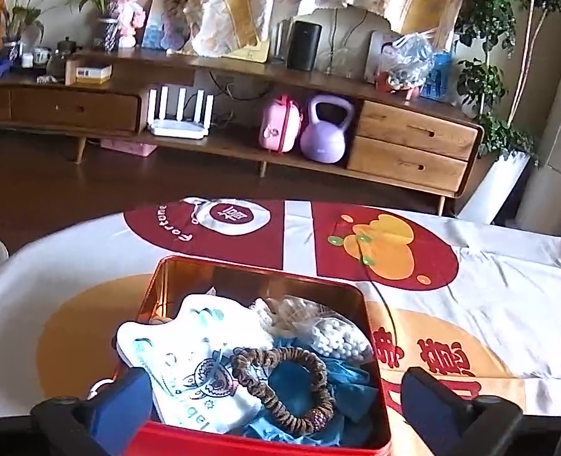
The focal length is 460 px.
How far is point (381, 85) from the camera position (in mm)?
1830

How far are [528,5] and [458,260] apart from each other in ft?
5.235

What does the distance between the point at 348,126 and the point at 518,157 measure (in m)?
0.768

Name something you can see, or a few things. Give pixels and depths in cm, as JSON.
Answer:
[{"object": "red tin", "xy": [257, 451], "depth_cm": 25.0}]

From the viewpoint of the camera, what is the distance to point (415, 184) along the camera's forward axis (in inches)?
72.98

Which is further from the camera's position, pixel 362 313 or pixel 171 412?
pixel 362 313

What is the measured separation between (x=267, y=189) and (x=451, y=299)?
4.628ft

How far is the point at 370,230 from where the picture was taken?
0.657 metres

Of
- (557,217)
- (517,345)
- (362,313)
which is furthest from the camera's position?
(557,217)

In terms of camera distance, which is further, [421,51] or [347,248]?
[421,51]

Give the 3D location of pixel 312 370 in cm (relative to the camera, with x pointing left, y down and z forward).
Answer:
(-2.2, 9.9, 31.0)

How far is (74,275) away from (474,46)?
75.82 inches

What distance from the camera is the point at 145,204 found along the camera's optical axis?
1.639 meters

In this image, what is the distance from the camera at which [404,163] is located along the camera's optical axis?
180.9 cm

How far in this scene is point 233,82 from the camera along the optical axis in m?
1.997

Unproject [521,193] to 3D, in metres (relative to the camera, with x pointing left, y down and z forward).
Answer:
(-1.165, -0.183, 2.014)

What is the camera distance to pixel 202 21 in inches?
68.13

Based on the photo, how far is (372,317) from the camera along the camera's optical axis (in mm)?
474
